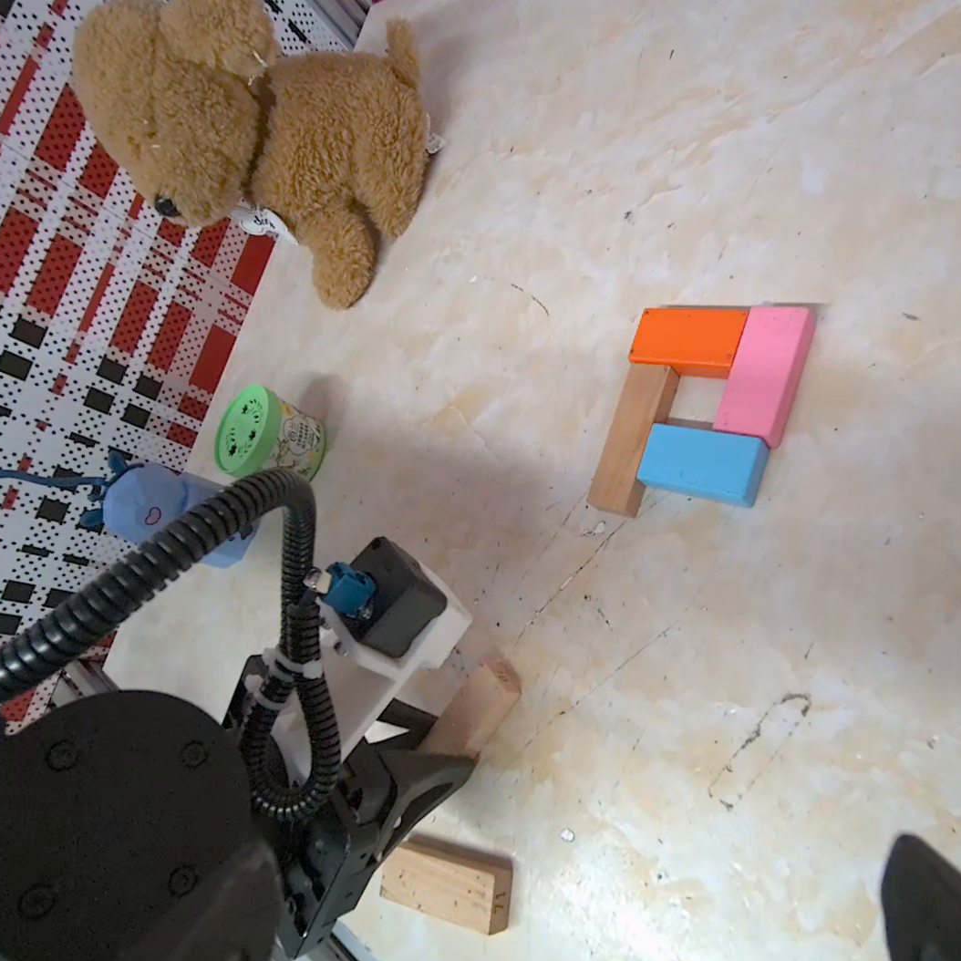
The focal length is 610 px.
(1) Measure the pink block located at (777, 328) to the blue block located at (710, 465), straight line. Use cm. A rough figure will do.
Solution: 7 centimetres
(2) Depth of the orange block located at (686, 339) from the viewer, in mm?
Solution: 314 millimetres
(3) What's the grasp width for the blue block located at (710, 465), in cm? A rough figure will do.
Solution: 3 centimetres
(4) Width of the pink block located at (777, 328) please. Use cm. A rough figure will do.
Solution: 3 centimetres
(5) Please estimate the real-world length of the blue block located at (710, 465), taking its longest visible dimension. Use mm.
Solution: 59 millimetres
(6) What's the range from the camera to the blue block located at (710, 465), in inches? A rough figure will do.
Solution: 11 inches
